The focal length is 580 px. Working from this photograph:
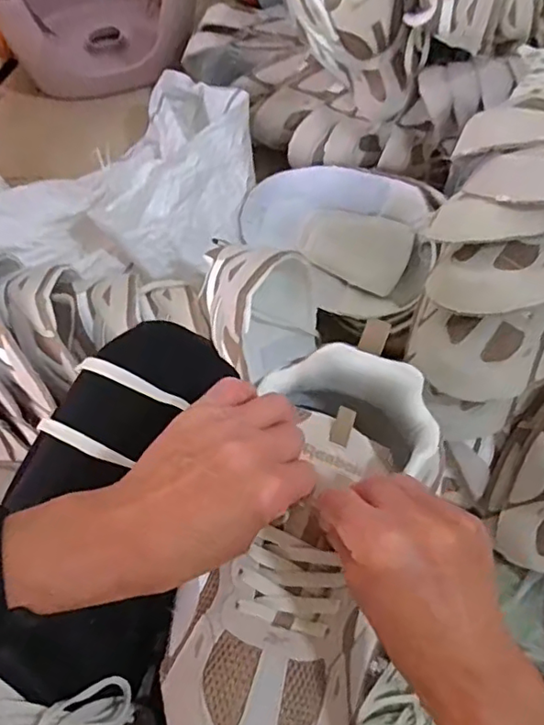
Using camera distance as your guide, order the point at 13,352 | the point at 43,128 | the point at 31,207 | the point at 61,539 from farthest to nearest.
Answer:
the point at 43,128 → the point at 31,207 → the point at 13,352 → the point at 61,539

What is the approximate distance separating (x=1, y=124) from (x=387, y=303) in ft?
2.219

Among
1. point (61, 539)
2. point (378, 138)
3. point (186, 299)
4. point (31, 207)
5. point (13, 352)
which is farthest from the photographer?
point (378, 138)

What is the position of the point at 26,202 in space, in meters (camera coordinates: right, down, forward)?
(-0.313, -0.199, 0.735)

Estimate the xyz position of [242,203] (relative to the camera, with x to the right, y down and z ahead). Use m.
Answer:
(-0.042, -0.201, 0.779)

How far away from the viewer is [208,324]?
0.605 metres

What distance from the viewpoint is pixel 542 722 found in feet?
0.784

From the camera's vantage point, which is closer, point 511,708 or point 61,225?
point 511,708

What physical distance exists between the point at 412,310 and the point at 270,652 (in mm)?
470

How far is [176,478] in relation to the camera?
24.5 centimetres

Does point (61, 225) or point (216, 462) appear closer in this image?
point (216, 462)

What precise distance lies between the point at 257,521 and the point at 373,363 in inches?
6.36

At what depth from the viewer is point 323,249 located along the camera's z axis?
0.793m

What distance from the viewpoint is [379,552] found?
24.3 centimetres

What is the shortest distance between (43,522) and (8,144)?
890 millimetres

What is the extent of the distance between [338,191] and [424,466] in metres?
0.525

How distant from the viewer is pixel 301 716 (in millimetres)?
288

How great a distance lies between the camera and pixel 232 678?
284mm

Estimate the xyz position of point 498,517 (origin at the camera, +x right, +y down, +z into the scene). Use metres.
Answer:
(0.242, 0.171, 0.632)

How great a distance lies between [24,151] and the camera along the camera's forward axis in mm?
955

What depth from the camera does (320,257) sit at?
2.609 ft

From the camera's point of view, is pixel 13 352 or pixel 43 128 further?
pixel 43 128

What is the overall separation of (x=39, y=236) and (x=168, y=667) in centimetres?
57.0
